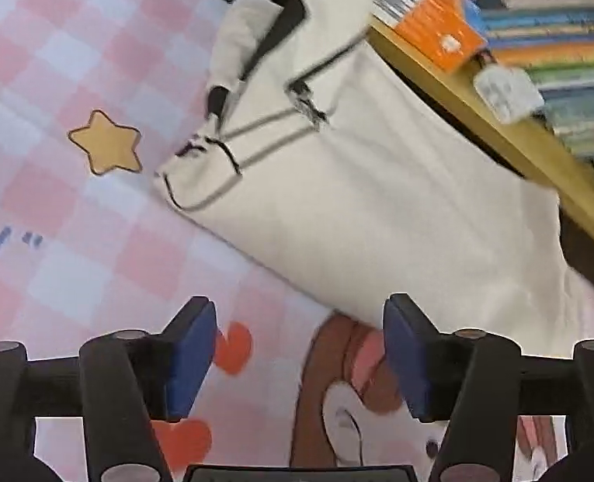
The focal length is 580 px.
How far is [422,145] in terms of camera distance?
1.061ft

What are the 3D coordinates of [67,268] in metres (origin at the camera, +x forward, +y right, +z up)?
(0.201, -0.084, -0.012)

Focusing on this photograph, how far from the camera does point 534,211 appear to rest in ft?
1.163

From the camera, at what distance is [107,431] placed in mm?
72

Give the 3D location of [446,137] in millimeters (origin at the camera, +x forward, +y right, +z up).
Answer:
(356, 95, 65)

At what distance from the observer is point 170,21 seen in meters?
0.301

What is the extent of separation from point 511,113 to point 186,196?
0.912 feet

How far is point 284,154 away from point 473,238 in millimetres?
127

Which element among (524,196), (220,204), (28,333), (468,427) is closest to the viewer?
(468,427)

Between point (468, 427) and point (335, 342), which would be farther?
point (335, 342)

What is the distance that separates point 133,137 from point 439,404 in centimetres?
19.0

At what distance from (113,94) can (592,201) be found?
400 mm

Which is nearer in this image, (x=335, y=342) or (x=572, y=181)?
(x=335, y=342)

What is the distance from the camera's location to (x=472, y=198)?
13.14 inches

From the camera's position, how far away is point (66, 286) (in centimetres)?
19.7

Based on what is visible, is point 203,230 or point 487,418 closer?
point 487,418

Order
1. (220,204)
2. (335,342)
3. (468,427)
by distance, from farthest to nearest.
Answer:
(335,342)
(220,204)
(468,427)

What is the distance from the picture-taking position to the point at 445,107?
1.377 feet

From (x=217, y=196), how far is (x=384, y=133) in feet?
0.387

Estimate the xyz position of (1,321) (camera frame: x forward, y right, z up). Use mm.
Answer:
(176, -99, -30)

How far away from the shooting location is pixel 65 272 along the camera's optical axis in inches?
7.86

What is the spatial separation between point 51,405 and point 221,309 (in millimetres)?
148

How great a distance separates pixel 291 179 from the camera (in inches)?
9.12
